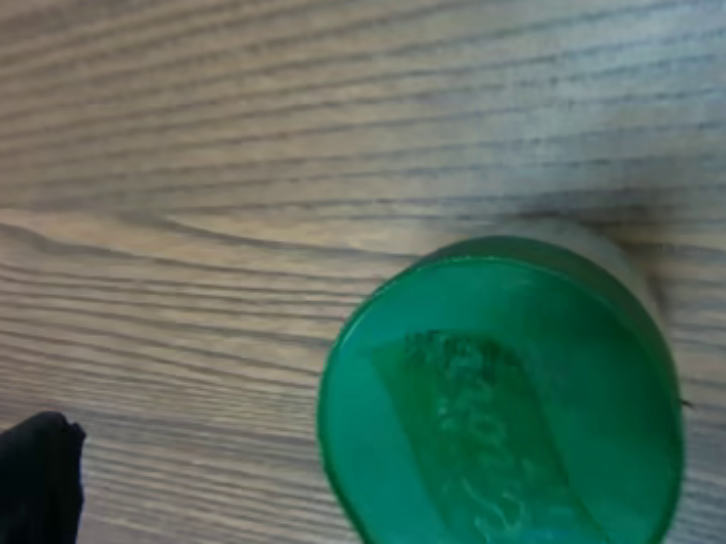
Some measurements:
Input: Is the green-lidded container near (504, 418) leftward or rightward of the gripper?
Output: Right
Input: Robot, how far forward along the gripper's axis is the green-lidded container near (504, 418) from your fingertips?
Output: 1.7 centimetres
